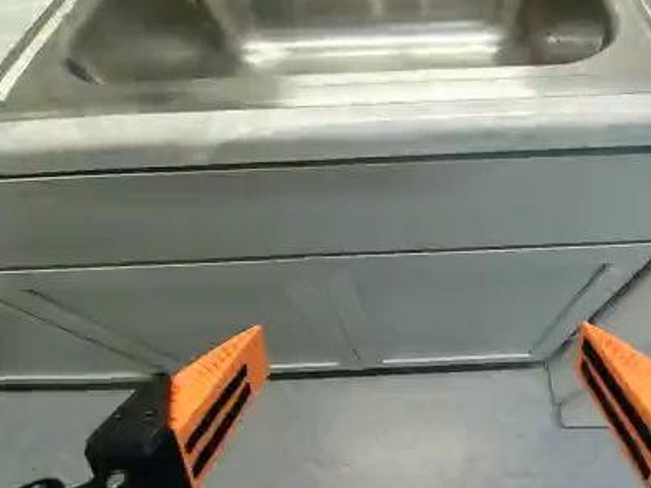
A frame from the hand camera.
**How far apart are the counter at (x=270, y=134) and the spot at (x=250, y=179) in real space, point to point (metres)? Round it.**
0.06

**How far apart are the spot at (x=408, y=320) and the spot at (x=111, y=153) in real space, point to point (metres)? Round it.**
0.48

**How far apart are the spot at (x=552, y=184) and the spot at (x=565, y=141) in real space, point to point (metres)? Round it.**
0.06

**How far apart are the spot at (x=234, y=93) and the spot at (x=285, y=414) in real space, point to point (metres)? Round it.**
0.90

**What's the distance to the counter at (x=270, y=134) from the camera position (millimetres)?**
331

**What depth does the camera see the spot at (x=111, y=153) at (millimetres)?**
363

